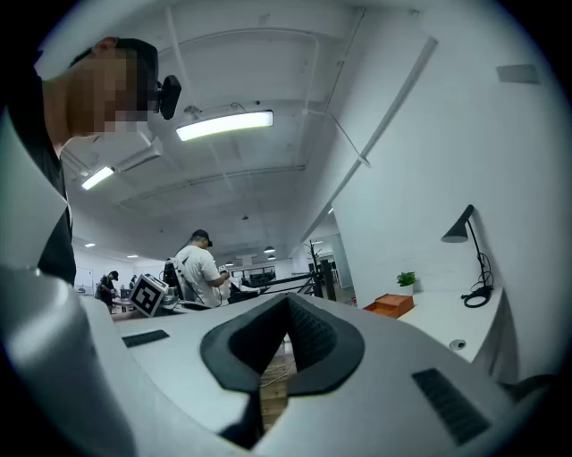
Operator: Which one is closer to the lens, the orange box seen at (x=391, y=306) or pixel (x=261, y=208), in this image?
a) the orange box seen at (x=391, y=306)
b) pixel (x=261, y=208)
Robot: a
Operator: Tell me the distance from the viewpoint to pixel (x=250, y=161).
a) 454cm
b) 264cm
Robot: b
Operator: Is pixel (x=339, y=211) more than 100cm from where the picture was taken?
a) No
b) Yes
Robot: b
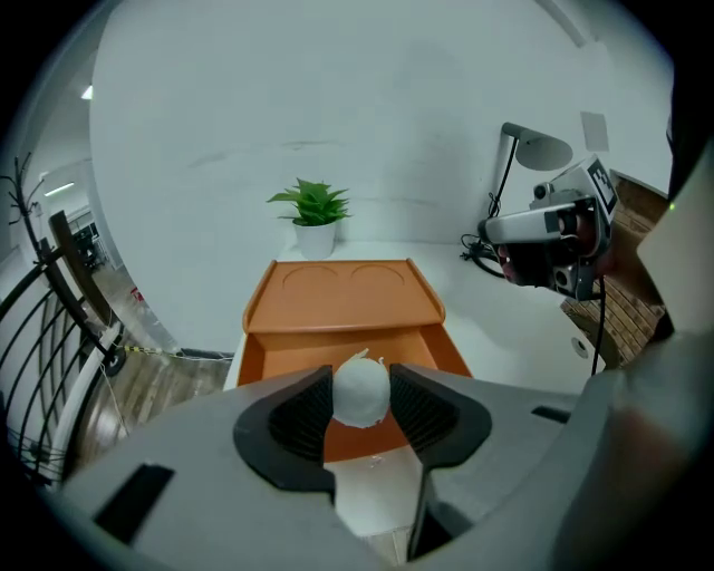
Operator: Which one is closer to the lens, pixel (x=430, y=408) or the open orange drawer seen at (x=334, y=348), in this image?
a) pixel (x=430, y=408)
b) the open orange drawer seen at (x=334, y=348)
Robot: a
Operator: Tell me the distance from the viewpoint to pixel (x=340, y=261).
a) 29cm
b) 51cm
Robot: a
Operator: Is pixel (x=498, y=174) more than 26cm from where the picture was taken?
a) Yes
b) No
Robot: a
